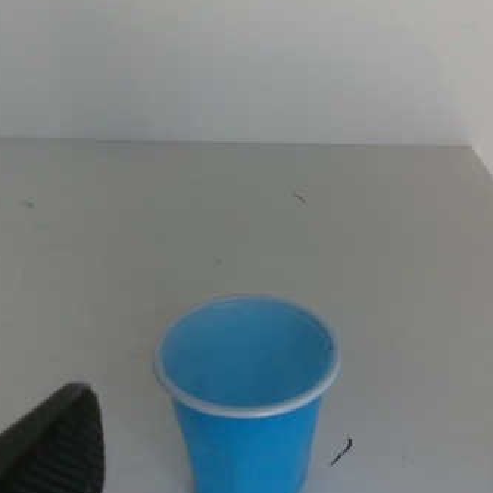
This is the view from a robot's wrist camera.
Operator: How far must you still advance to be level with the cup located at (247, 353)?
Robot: 0.159m
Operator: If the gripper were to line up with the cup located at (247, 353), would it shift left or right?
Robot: left
